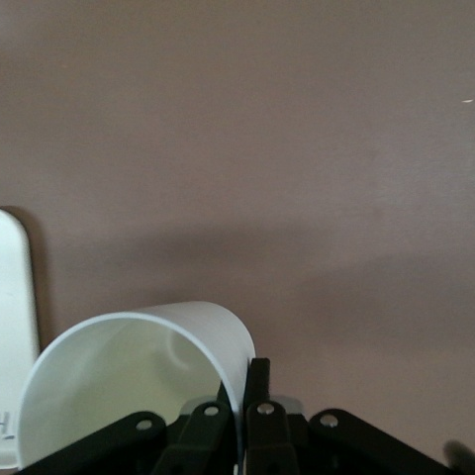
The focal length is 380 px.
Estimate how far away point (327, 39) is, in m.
0.292
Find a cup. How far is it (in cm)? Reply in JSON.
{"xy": [154, 358], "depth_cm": 20.4}
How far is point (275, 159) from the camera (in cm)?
30.1
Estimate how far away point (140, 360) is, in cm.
19.4
